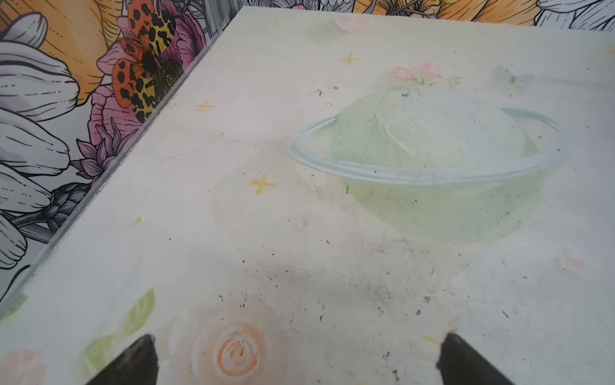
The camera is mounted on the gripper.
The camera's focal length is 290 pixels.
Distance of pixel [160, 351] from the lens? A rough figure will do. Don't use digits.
Twenty centimetres.
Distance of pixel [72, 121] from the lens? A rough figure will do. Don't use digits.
Thirty centimetres.
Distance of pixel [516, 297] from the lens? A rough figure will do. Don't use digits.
Twenty-one centimetres.
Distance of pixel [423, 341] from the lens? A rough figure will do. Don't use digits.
Twenty centimetres.
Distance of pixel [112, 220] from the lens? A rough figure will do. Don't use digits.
Twenty-six centimetres.
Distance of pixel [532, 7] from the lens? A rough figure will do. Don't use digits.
Forty-two centimetres.
